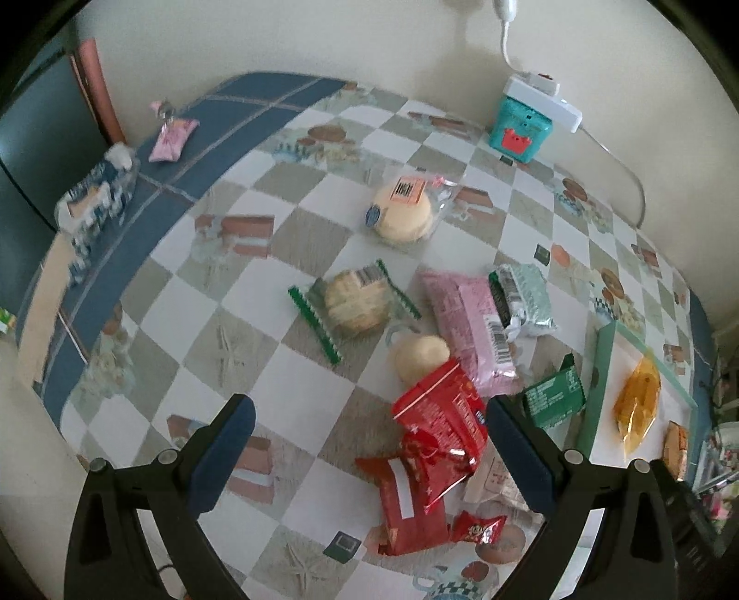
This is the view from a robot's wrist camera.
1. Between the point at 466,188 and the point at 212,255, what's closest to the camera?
point at 212,255
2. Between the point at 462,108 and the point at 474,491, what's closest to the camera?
point at 474,491
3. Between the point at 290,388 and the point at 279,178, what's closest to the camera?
point at 290,388
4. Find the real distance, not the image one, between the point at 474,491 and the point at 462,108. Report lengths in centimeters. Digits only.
52.9
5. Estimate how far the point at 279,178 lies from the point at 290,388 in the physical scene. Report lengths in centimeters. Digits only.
22.6
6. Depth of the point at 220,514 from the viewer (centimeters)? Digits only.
15.6
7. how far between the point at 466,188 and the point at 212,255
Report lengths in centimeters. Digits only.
28.9
